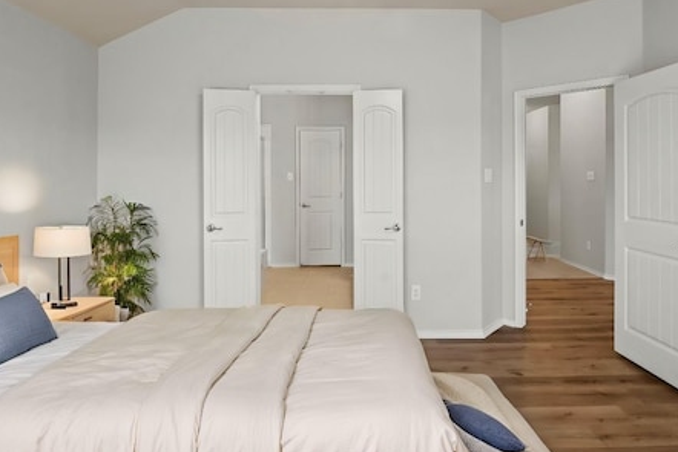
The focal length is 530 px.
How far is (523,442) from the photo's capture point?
7.47 feet

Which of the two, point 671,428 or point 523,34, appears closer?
point 671,428

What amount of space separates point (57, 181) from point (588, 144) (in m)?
6.86

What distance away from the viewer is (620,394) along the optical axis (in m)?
3.34

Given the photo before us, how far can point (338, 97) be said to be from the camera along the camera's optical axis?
8.00 meters

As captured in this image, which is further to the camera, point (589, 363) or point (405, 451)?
point (589, 363)

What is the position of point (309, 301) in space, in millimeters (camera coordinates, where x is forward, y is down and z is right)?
(5971, 814, -321)

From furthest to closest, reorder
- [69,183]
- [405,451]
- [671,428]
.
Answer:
[69,183] → [671,428] → [405,451]

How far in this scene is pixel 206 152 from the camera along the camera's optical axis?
4.47 metres

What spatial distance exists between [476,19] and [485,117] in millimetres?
837

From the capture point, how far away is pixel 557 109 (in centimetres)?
897

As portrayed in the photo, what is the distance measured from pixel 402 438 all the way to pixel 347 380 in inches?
14.2

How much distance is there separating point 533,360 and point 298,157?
200 inches

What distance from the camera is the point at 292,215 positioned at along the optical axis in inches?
323

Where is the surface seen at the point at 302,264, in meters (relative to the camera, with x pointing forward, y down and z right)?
(8.30, 0.57, -0.54)

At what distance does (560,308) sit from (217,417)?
456 centimetres

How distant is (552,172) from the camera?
29.7 feet

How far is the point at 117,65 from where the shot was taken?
460 centimetres

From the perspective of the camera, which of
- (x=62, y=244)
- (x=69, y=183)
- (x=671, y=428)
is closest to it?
(x=671, y=428)

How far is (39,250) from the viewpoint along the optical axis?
358 centimetres

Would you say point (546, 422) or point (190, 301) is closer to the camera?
point (546, 422)

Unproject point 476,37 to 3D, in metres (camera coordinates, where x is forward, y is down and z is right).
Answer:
(4.40, -1.62, 1.18)

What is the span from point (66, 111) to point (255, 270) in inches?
76.1
